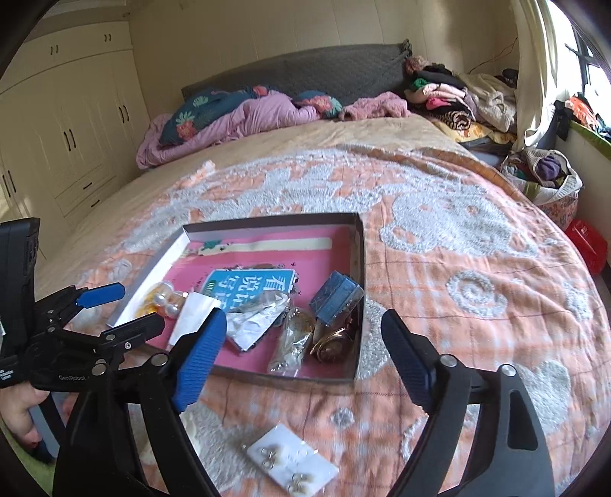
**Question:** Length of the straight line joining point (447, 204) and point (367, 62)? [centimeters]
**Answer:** I'd say 175.8 cm.

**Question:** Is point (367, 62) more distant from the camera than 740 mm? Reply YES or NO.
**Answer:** YES

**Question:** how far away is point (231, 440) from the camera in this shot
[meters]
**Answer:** Looks like 0.148 m.

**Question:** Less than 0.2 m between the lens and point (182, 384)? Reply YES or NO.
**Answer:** YES

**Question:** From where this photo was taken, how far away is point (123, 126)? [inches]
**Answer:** Its depth is about 69.1 in.

